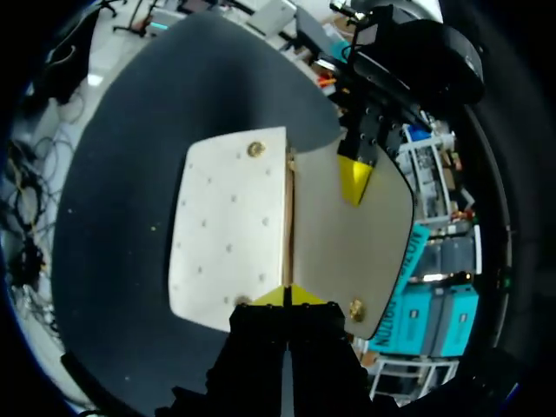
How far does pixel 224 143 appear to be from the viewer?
18.7 cm

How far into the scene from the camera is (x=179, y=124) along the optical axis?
0.22 m

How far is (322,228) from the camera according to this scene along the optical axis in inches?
6.85

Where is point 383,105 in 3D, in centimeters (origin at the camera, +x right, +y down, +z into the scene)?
(7.6, -8.7, 11.2)

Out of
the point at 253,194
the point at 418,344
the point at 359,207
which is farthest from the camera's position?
the point at 418,344

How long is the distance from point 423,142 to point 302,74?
2607mm

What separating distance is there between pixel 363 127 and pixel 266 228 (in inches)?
4.50

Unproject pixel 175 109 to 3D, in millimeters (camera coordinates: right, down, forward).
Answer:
(-176, -166, 215)

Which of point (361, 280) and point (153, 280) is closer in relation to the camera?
point (361, 280)

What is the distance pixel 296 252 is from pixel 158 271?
176mm

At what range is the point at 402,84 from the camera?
0.315 feet

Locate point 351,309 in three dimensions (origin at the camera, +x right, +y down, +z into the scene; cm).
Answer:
(5.2, 7.7, 13.1)

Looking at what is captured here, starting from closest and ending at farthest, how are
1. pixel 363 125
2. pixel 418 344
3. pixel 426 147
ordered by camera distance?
pixel 363 125 → pixel 418 344 → pixel 426 147

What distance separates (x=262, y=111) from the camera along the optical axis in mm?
360

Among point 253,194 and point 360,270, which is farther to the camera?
point 253,194

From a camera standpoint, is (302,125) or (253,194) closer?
(253,194)

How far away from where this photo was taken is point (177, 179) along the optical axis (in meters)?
0.22

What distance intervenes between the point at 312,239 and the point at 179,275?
14.6cm

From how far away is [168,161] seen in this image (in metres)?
0.21

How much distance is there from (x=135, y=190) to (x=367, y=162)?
257 mm

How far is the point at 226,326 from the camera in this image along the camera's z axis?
14.3 centimetres

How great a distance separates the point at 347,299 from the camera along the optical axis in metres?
0.14

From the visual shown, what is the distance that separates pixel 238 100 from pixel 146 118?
7.57 inches
